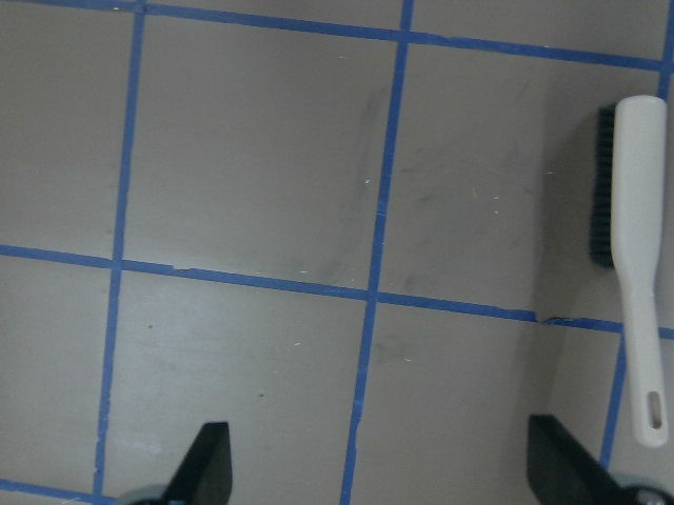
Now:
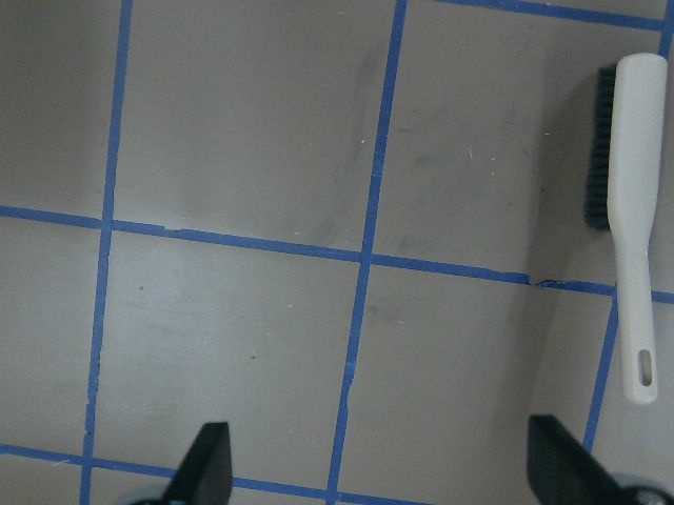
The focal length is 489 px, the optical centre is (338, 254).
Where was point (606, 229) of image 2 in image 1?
[610, 268]
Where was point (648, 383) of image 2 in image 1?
[657, 425]
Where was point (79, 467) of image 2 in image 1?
[89, 504]
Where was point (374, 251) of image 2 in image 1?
[380, 289]
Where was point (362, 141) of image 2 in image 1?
[367, 181]
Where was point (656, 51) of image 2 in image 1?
[655, 91]
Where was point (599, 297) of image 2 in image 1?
[607, 334]
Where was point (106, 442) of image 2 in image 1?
[116, 480]
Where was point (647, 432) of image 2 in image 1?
[659, 471]
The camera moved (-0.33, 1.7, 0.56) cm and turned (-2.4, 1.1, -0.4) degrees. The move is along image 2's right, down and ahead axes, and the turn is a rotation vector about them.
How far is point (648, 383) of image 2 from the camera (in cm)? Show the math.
Match in image 1: (657, 425)
Lens distortion: small
With the camera's turn undone = (657, 425) rotated by (2.4, -1.1, 0.4) degrees = (638, 403)
Disparity in y = 403 - 383 = 20 px
Pixels from centre = 403 - 254 = 149 px
Depth = (focal length * move down - pixels from centre * move ahead) / disparity = (489 * 1.7 - 149 * 0.56) / 20 = (831.3 - 83.44) / 20 = 747.86 / 20 = 37.4 cm
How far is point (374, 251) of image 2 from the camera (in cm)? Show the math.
Match in image 1: (380, 289)
Lens distortion: small
With the camera's turn undone = (380, 289) rotated by (2.4, -1.1, 0.4) degrees = (370, 269)
Disparity in y = 269 - 251 = 18 px
Pixels from centre = 269 - 254 = 15 px
Depth = (focal length * move down - pixels from centre * move ahead) / disparity = (489 * 1.7 - 15 * 0.56) / 18 = (831.3 - 8.4) / 18 = 822.9 / 18 = 45.7 cm
